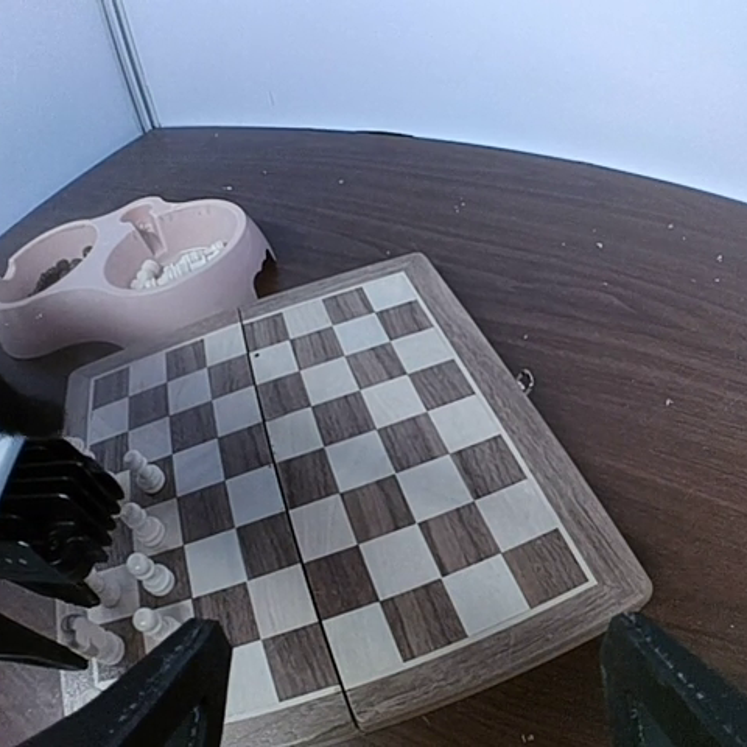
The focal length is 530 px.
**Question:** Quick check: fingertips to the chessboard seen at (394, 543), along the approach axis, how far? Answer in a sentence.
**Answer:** Moving straight along its axis, the tool tip reaches the level of the chessboard seen at (394, 543) after 12.3cm.

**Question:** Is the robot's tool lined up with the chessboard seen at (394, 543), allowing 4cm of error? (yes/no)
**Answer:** No.

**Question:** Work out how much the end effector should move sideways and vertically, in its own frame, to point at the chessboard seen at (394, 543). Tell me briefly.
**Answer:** You'd move 0.8cm to the left and 8.4cm down.

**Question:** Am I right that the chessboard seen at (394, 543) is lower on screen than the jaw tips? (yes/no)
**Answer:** No.

